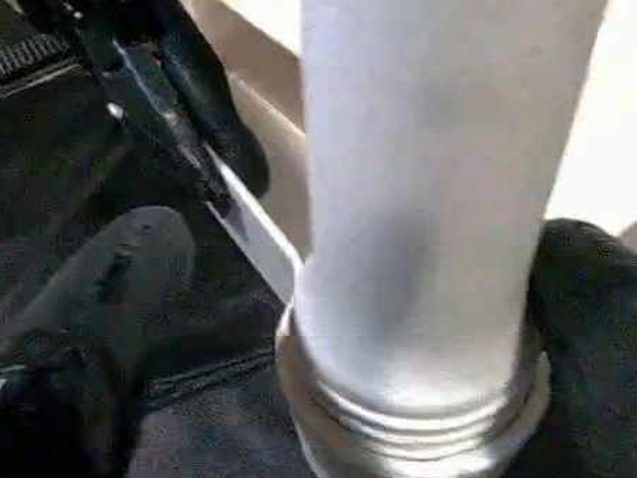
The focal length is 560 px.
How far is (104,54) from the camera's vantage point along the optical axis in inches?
7.14

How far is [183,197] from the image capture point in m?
0.238

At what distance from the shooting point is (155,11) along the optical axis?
188 millimetres

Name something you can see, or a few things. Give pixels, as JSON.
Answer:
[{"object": "leg", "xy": [428, 146]}]

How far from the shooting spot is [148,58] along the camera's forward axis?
7.20 inches

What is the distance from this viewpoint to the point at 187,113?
0.605 feet

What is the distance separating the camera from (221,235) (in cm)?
22.3
